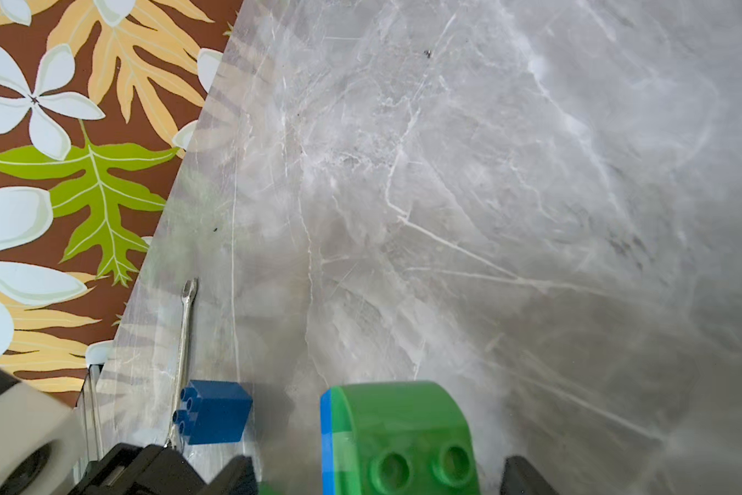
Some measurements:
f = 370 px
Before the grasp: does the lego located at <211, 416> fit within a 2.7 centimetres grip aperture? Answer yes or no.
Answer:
No.
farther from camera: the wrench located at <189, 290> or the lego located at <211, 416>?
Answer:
The farther one is the wrench.
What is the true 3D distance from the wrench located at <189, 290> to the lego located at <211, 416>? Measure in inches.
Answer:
Just about 7.5 inches.
